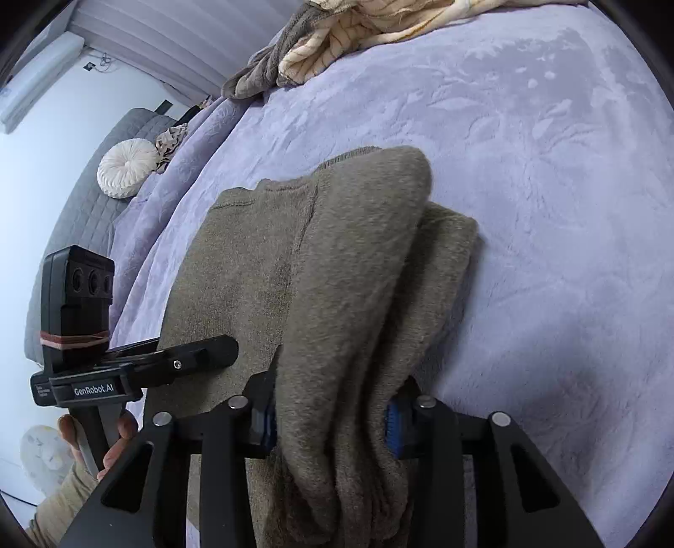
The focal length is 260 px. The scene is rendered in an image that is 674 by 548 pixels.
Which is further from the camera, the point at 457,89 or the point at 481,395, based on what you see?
the point at 457,89

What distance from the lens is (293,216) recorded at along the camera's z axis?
0.153 metres

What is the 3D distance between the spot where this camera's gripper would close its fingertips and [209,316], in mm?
83

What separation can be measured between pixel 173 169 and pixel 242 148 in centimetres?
26.4

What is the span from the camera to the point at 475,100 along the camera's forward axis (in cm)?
11.5

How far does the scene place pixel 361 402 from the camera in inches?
3.24

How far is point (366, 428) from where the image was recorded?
8.1cm

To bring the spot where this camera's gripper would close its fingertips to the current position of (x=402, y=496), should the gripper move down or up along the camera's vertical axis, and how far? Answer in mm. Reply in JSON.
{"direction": "down", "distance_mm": 51}

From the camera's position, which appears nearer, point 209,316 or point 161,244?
point 209,316

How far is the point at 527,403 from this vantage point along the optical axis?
0.070 metres

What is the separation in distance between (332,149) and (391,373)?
0.559 feet

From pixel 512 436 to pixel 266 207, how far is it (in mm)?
189

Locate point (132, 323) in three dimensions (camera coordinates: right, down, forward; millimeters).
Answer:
(-462, 84, 470)

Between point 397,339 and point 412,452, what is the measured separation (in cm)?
3.7

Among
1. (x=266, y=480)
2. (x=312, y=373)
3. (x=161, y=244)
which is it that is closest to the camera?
(x=312, y=373)

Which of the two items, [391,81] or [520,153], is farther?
[391,81]

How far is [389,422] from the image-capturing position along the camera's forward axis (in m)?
0.074

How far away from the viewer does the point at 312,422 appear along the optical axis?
7.0 cm

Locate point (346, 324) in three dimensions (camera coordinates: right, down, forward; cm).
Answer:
(0.4, 1.0, 7.1)

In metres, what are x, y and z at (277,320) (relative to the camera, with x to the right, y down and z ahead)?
(-0.029, 0.017, 0.137)

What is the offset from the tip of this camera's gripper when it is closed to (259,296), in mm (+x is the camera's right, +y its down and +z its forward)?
(-42, -31, 17)

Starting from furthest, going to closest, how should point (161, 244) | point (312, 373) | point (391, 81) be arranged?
point (161, 244) > point (391, 81) > point (312, 373)

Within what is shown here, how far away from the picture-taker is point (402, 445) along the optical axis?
6.3cm

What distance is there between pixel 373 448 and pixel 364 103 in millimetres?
228

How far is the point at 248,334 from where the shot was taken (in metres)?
0.142

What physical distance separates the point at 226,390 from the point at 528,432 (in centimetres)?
15.6

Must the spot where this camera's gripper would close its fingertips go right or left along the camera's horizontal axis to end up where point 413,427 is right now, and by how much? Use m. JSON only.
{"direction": "right", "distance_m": 0.024}
